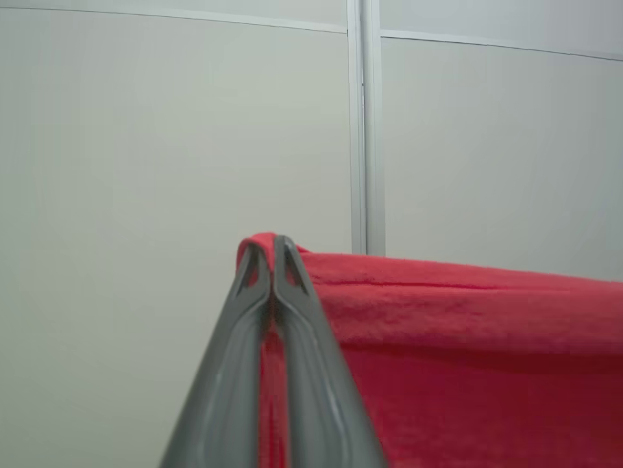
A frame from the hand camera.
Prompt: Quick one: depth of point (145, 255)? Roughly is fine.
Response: About 22in.

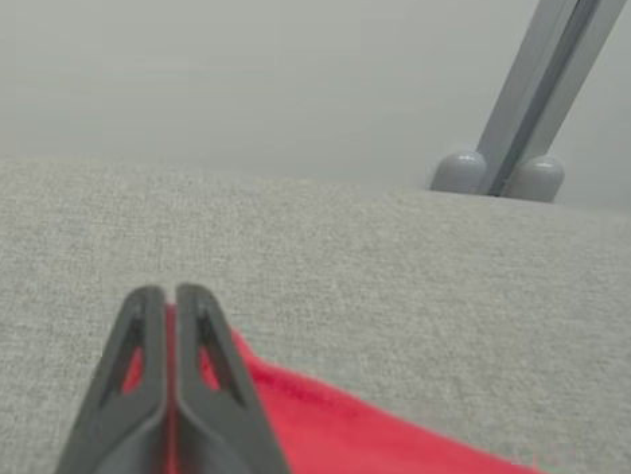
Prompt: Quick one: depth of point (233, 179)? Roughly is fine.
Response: About 11in.

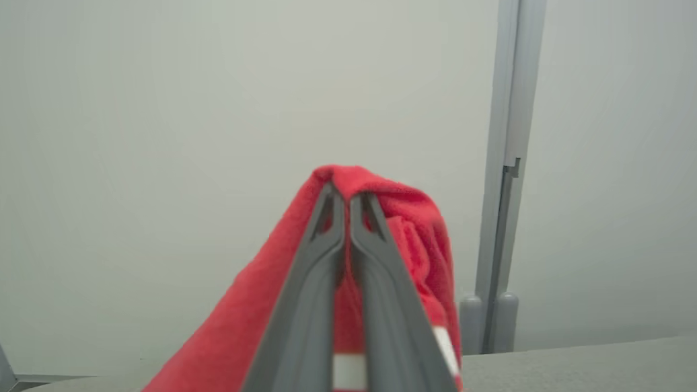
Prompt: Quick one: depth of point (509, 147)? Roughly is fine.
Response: About 21in.

